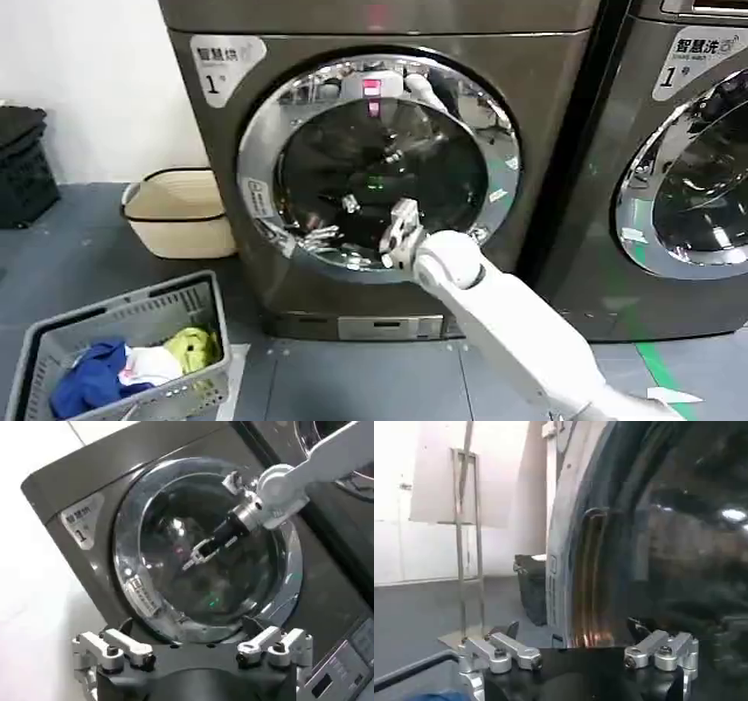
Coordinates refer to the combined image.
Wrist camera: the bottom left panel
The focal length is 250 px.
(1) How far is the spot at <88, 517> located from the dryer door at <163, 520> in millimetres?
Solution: It's about 202 mm.
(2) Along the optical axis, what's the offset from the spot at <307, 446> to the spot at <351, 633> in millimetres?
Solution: Depth difference is -210 mm.
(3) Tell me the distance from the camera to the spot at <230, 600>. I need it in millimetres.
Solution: Somewhere near 723 mm.
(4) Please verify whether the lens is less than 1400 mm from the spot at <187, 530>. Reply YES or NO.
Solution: YES
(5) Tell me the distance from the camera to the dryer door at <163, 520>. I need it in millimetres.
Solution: It's roughly 715 mm from the lens.
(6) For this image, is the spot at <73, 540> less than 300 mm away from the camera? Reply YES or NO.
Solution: NO
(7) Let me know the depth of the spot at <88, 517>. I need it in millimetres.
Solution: I'd estimate 640 mm.
